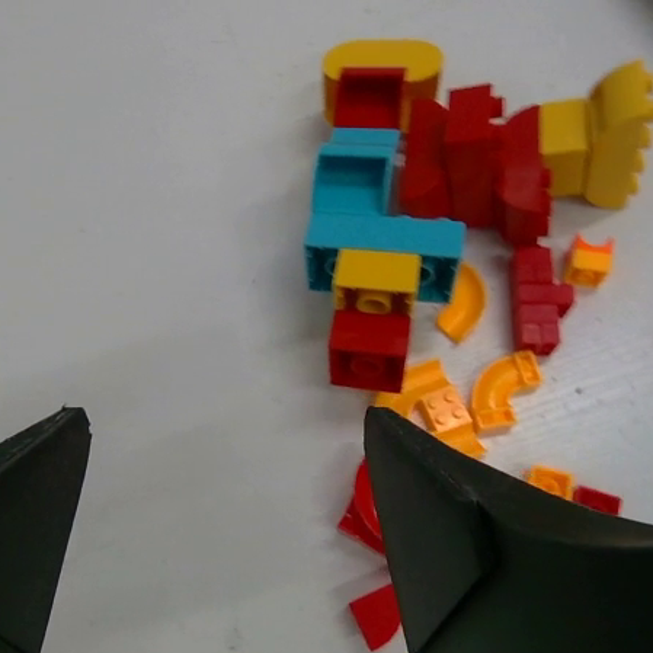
The side of the gripper that the red block at 367,90 is on is the right.
The axial distance from the jaws to the orange-yellow rounded block at 419,57 is 223 mm.
The fingertips would draw level with the red block at 367,90 after a forward move of 187 mm.
